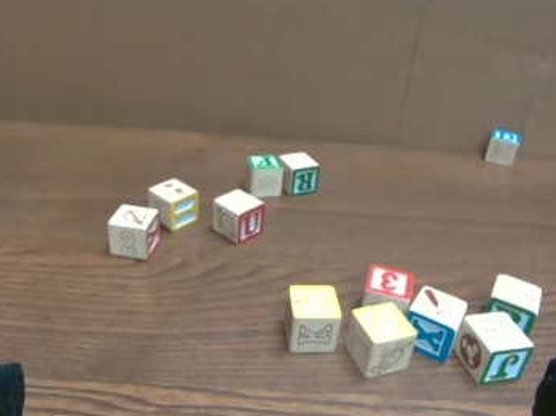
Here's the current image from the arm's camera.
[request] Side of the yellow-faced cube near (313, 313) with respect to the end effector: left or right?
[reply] Right.
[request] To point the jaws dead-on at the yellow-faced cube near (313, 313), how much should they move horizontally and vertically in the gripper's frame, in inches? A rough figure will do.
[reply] 1 inch to the right, then 5 inches down.
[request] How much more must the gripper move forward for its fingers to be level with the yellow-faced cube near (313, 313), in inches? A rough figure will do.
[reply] 7 inches.
